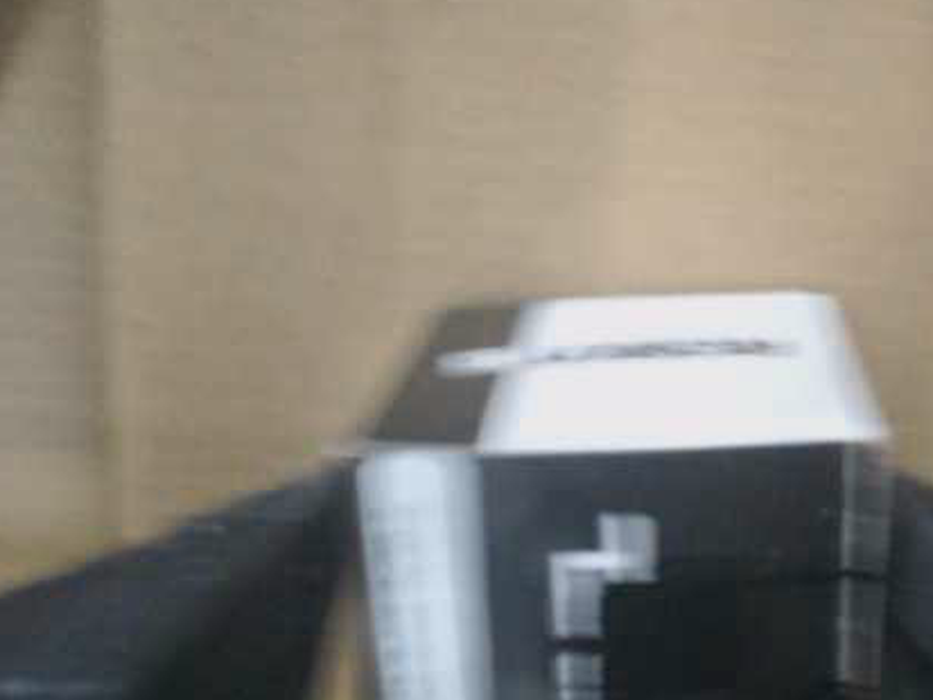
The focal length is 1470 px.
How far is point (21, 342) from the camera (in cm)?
18.3
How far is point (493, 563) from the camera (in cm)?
12.7
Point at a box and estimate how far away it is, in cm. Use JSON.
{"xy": [624, 497], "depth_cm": 12.4}
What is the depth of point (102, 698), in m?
0.09
